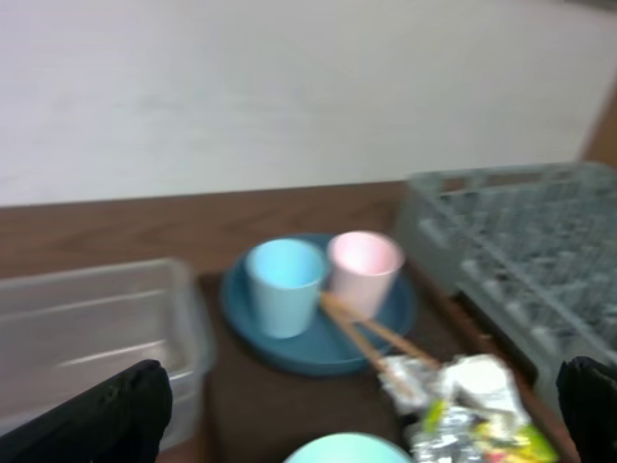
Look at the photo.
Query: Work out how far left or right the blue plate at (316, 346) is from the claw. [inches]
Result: 1.9 to the left
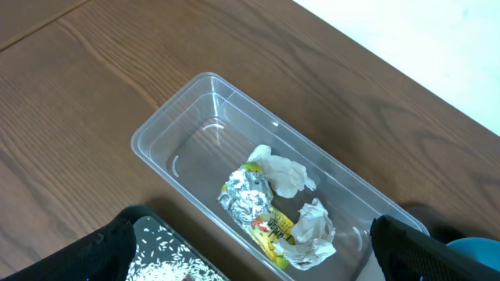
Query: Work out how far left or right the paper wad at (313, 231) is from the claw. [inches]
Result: 3.1 to the right
